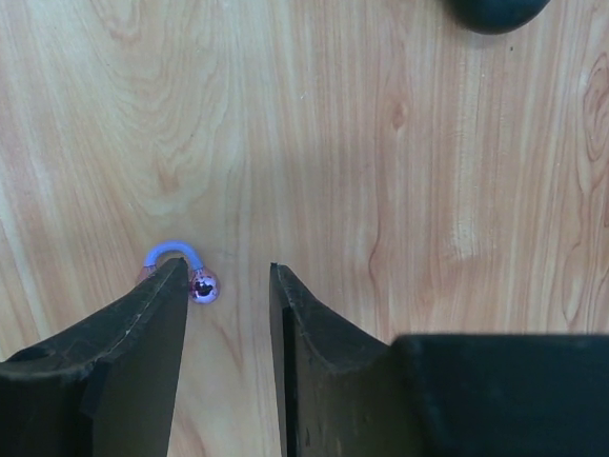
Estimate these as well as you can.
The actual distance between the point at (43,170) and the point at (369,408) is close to 131 mm.
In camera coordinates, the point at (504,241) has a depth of 218 mm.
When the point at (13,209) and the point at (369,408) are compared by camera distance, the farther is the point at (13,209).
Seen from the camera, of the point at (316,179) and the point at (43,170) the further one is the point at (316,179).
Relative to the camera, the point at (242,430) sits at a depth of 196 mm.
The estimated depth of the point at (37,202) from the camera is 136 mm.
